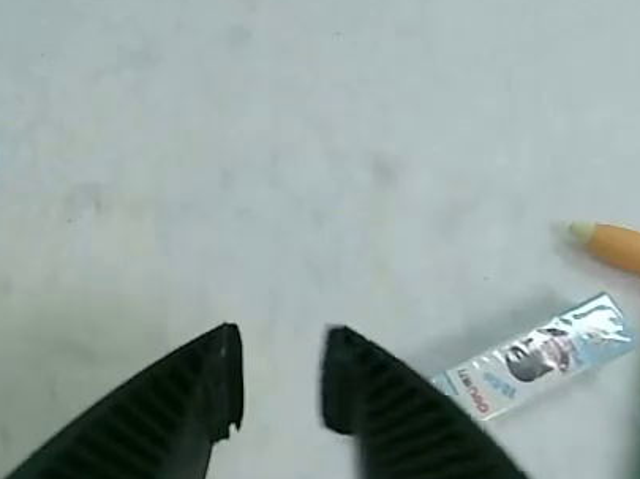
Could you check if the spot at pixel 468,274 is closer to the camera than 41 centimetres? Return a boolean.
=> True
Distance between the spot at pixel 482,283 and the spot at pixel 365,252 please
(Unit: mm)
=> That's roughly 35 millimetres.
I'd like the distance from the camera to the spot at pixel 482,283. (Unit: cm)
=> The depth is 21 centimetres.
